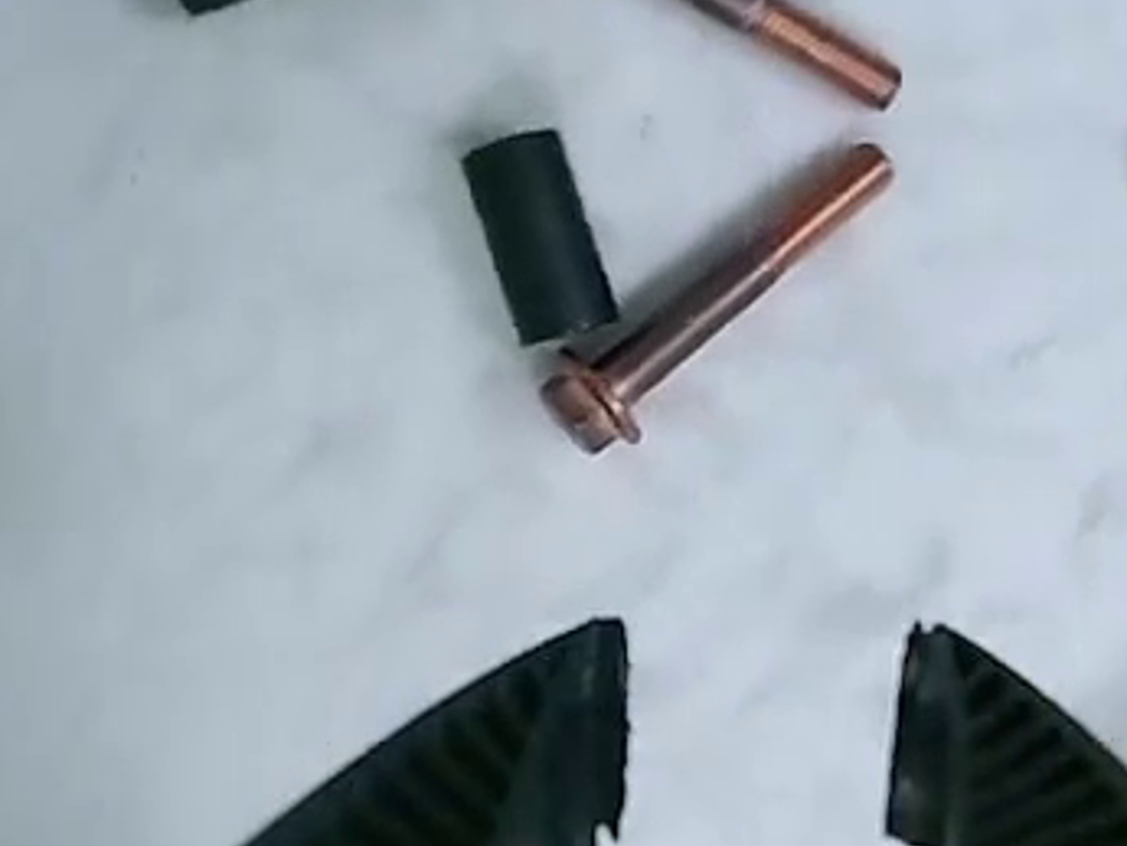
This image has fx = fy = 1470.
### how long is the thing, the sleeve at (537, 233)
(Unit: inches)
approx. 1.3 inches

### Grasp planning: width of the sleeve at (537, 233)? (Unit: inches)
approx. 0.6 inches

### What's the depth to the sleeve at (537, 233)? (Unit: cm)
approx. 24.0 centimeters

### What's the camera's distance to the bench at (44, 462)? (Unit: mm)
approx. 246 millimeters

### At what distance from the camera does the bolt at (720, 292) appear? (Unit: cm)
approx. 24.8 centimeters

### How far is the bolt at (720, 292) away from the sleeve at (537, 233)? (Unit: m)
approx. 0.032 meters

